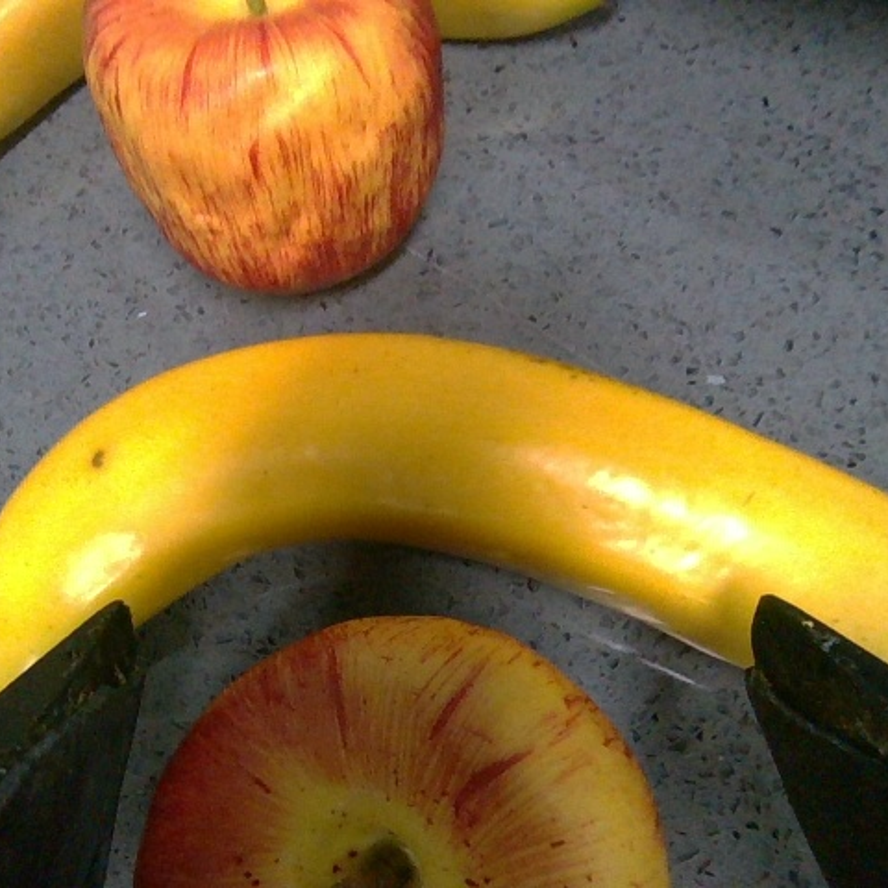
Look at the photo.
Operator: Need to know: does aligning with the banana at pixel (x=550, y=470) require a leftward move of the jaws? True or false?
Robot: false
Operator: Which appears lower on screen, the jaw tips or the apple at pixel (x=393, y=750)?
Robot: the apple at pixel (x=393, y=750)
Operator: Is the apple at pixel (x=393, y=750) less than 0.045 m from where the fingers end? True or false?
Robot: true
